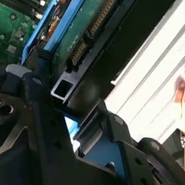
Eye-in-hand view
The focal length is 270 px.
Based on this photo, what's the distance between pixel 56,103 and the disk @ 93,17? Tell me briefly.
~4.6 cm

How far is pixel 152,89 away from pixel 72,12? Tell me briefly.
It comes to 41.4 cm.

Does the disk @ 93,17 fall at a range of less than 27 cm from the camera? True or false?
true

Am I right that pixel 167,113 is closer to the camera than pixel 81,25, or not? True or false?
false

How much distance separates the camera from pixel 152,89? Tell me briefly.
Somewhere near 54.9 cm.

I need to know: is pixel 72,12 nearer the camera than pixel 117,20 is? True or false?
false

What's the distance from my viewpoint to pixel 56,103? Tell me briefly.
Around 13.3 cm.

